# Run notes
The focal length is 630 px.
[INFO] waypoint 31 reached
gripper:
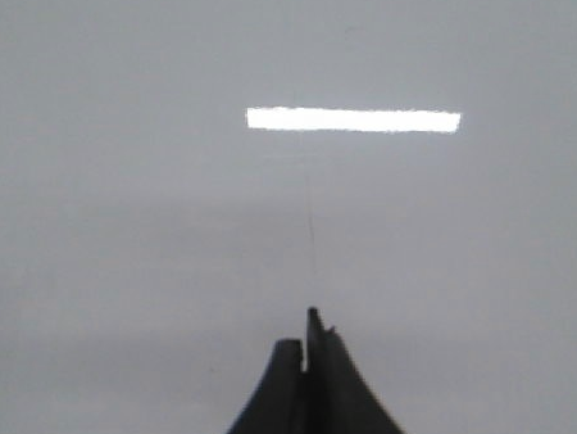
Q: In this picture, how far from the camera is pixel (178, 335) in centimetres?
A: 32.7
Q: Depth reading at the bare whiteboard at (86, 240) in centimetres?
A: 32.2
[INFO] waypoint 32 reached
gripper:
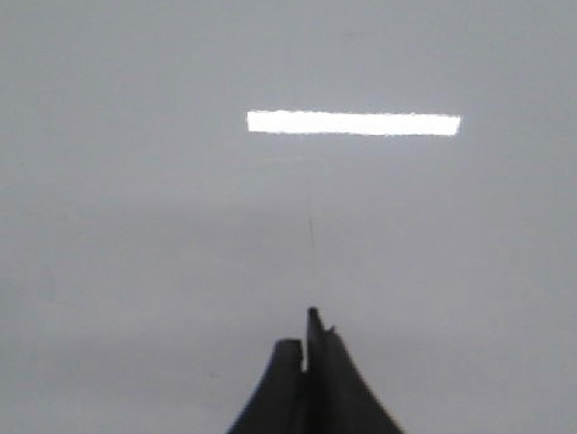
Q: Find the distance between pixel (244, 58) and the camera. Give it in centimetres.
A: 30.8
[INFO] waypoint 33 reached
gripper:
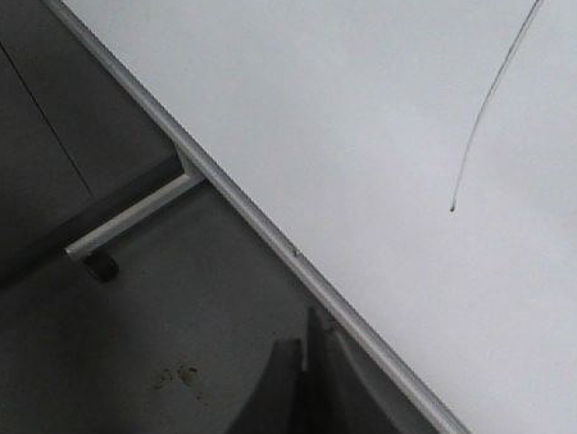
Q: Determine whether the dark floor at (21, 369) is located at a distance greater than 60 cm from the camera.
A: yes
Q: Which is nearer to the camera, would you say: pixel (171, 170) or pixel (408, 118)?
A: pixel (408, 118)
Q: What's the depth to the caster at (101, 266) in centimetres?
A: 127.2
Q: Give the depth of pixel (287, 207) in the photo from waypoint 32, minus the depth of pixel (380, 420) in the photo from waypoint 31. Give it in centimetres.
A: 23.3
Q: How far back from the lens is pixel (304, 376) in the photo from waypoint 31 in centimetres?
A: 9.7
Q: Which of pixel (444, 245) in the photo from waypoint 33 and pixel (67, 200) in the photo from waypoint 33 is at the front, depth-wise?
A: pixel (444, 245) in the photo from waypoint 33
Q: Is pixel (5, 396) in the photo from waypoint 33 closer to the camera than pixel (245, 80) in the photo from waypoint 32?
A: no
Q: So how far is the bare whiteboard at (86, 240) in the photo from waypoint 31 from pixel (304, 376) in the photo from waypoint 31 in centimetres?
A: 24.9
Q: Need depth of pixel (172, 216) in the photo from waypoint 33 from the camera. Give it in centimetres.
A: 134.7
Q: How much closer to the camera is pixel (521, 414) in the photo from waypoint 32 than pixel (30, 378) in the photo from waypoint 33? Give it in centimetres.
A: 85.0
